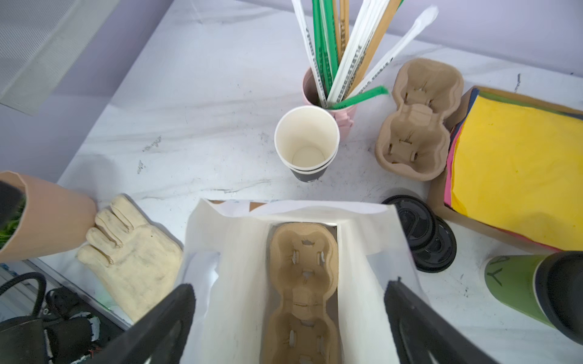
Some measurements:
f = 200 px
How far off are the gripper fingertips from the brown pulp cup carrier at pixel x=411, y=147? Give it in centimetres.
37.2
In the left-right direction, how far is the cardboard box at pixel x=436, y=203 from the fingers? Give it in centimetres. Use signs: + is right.
23.1
Along the viewing direction, how far away is the cardboard box at pixel x=436, y=203? Give it in centimetres.
32.1
